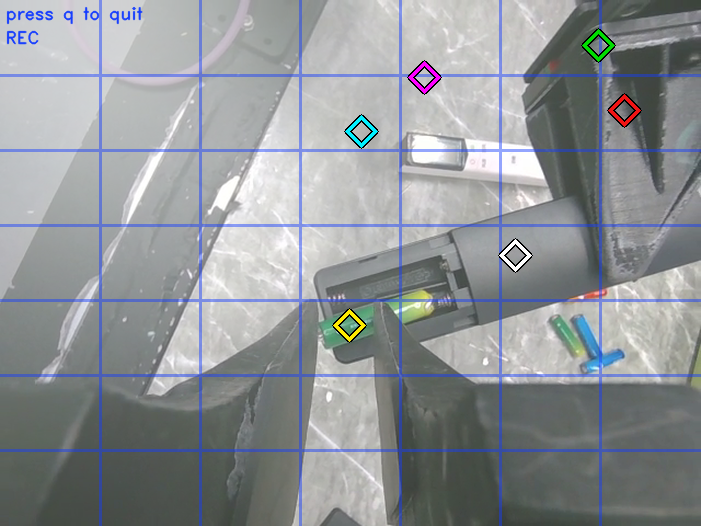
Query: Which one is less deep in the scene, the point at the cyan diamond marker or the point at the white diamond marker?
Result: The point at the white diamond marker.
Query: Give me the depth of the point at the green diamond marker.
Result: ~0.141 m.
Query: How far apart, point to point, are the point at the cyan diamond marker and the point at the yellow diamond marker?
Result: ~0.259 m.
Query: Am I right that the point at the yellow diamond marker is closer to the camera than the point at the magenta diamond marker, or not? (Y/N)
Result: Y.
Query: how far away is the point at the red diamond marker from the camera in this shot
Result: ~0.152 m.
